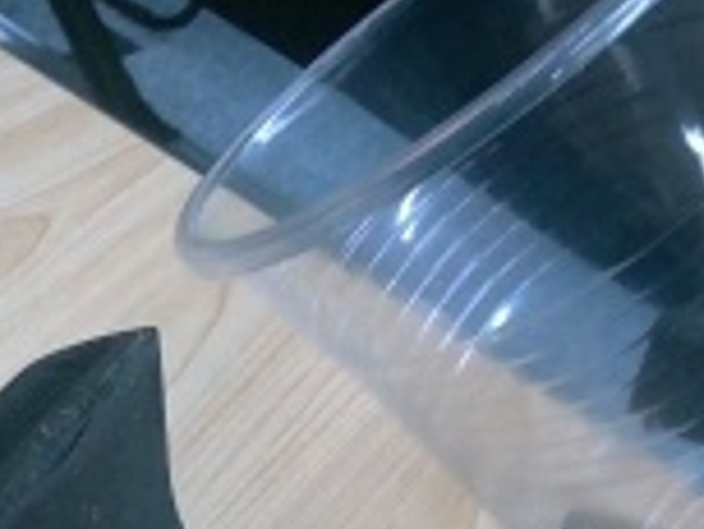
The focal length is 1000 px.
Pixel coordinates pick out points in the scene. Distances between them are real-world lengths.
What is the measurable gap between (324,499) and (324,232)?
0.728 feet

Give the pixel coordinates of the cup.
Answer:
[572,246]

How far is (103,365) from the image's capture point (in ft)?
0.300

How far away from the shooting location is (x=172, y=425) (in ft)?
0.999

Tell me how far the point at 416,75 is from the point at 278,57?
4.403ft

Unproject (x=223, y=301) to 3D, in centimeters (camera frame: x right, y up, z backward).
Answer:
(-4.3, -1.3, -35.0)

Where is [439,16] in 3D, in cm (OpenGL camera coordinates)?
(1.3, 3.5, -14.4)

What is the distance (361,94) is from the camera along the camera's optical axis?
0.147 metres

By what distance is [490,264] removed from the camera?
9.2 centimetres

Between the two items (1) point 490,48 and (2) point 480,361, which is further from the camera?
(1) point 490,48

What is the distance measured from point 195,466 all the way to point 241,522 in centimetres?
2.2

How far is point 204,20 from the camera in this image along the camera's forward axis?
58.97 inches

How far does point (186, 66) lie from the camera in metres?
1.550

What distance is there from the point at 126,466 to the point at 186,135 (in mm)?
1373

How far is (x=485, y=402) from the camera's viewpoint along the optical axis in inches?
4.02

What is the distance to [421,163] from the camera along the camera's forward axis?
0.086 m
